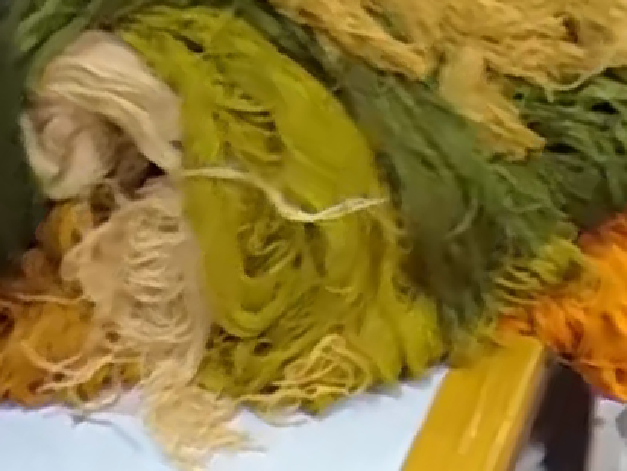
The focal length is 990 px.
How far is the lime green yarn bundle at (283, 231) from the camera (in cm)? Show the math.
Edge pixels: (225, 10), (315, 411)
True size ≈ 21.4 cm
Size in the image = sqrt((315 - 225)^2 + (411 - 10)^2) = 411 px
Distance from the camera = focal length * true size / size in the image = 990 * 21.4 / 411 = 51.5 cm
